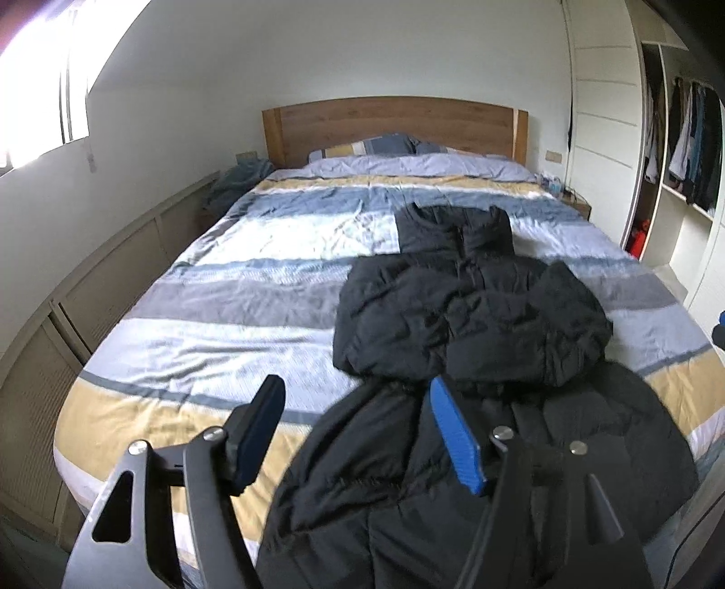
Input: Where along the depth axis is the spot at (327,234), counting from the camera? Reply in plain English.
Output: The spot at (327,234) appears at a camera distance of 813 mm.
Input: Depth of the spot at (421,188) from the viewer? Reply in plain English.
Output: The z-distance from the camera to the spot at (421,188) is 1198 mm.
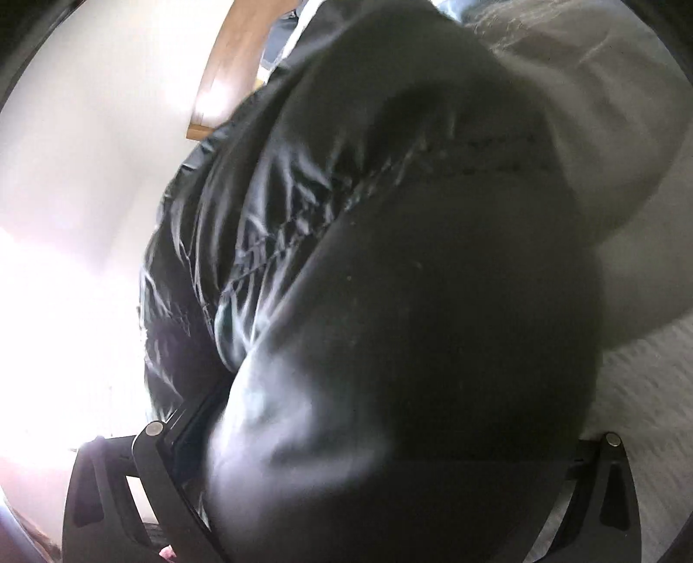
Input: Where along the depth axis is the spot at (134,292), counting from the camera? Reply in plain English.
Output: The spot at (134,292) appears at a camera distance of 1243 mm.
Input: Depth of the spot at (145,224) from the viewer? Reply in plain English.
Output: The z-distance from the camera to the spot at (145,224) is 1387 mm.
